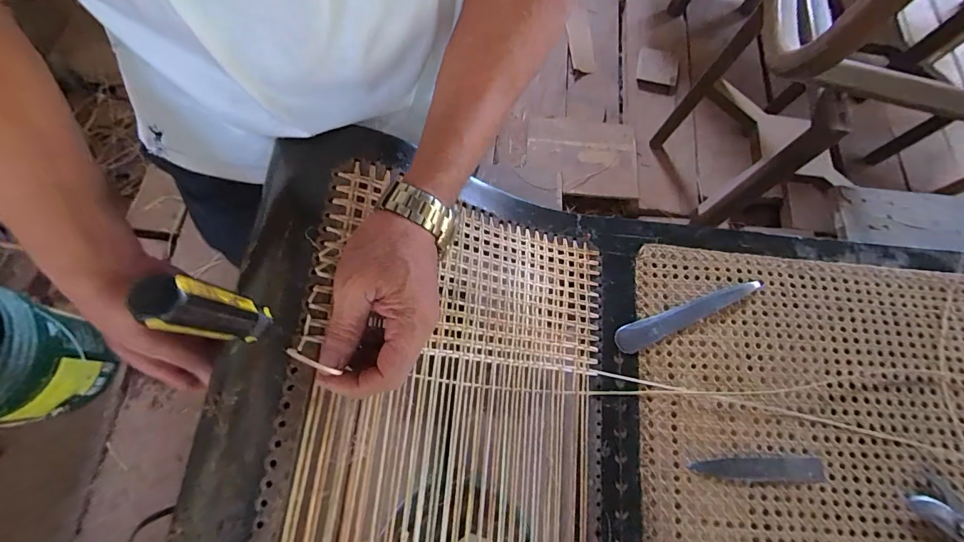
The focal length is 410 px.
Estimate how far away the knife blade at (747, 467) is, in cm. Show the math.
Edges: (689, 469), (823, 469)
Actual span parallel to the image plane: about 14.0 cm
Span in pixels = 823 - 689 = 134 px
Distance = focal length * actual span / span in pixels = 410 * 14.0 / 134 = 42.8 cm
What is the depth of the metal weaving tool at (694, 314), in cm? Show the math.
Edges: (615, 344), (762, 287)
Actual span parallel to the image plane: about 18.2 cm
Span in pixels = sqrt((762 - 615)^2 + (344 - 287)^2) = 158 px
Distance = focal length * actual span / span in pixels = 410 * 18.2 / 158 = 47.2 cm
